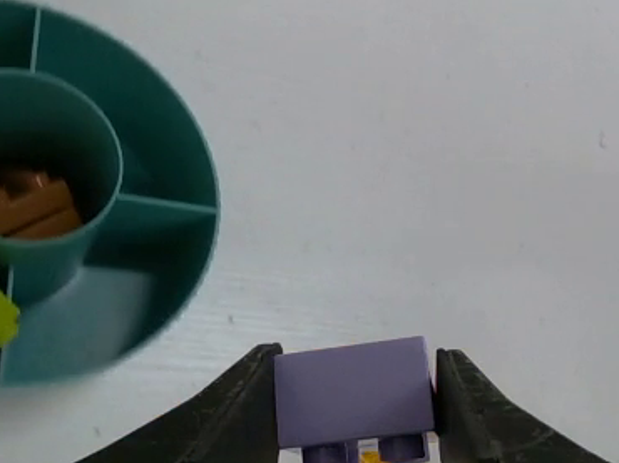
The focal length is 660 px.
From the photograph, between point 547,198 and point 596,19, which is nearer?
point 547,198

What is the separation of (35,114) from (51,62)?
46 millimetres

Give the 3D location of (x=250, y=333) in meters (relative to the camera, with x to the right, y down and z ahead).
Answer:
(-0.033, 0.058, 0.371)

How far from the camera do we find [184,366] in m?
0.350

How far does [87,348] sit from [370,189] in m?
0.206

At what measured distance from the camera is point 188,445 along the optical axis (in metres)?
0.089

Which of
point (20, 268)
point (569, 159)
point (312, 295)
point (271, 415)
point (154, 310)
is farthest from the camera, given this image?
point (569, 159)

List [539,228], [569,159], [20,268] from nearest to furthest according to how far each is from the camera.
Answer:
[20,268]
[539,228]
[569,159]

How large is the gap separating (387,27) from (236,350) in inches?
10.47

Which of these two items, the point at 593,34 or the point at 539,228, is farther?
the point at 593,34

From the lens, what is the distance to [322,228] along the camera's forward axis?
41.3 centimetres

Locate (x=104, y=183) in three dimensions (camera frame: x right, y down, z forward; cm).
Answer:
(-7.6, -1.7, 25.6)

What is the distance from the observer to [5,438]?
0.305 m

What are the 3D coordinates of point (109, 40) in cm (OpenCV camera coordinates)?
(-8.0, -7.6, 28.2)

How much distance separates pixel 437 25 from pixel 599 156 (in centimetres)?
18.8

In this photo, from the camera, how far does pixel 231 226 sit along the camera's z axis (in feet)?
1.267

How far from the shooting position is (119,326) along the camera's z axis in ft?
1.068

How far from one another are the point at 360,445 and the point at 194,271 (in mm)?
156

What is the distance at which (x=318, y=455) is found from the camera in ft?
0.426

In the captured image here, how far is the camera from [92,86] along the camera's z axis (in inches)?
11.79

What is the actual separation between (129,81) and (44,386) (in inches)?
5.81

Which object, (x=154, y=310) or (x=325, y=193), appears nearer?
(x=154, y=310)

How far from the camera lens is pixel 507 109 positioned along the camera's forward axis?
524 mm
